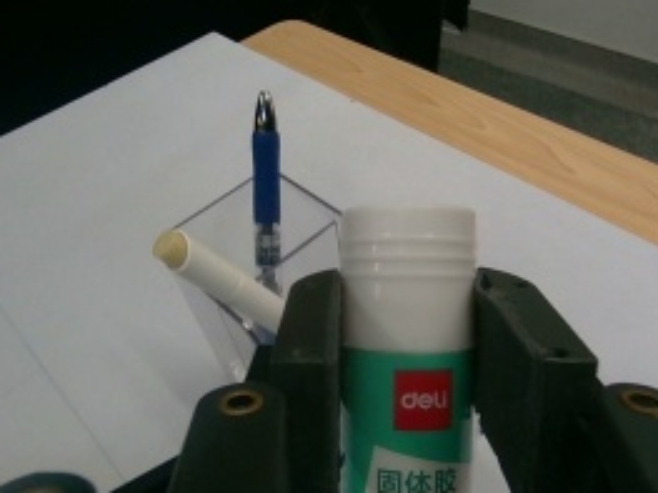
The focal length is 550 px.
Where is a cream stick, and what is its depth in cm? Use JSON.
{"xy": [216, 284], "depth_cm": 18.1}
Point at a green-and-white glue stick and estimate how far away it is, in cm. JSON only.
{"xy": [406, 399], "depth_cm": 8.3}
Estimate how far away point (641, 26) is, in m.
1.468
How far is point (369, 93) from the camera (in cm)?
49.3
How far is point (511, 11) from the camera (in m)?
1.707
